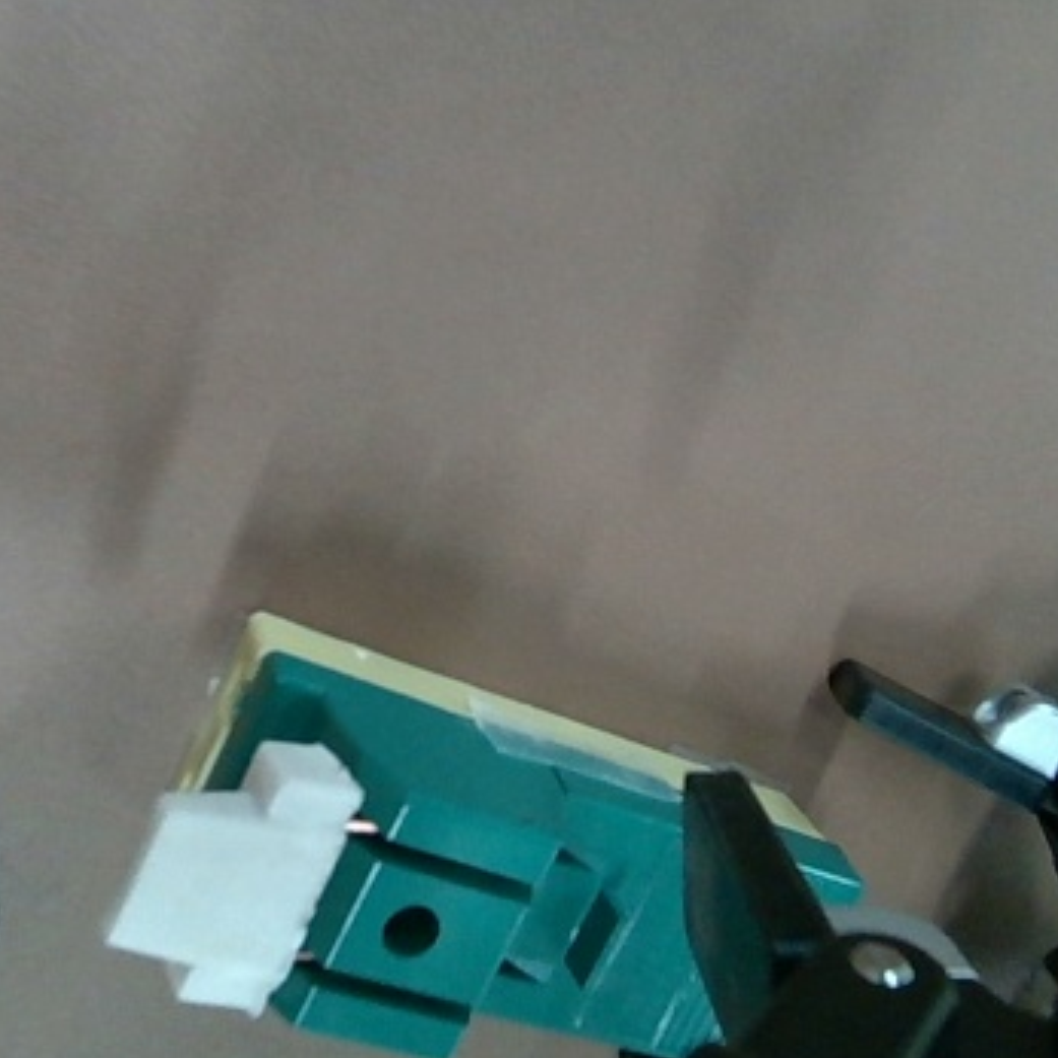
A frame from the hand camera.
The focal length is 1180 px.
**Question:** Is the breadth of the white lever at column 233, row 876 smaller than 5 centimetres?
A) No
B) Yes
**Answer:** B)

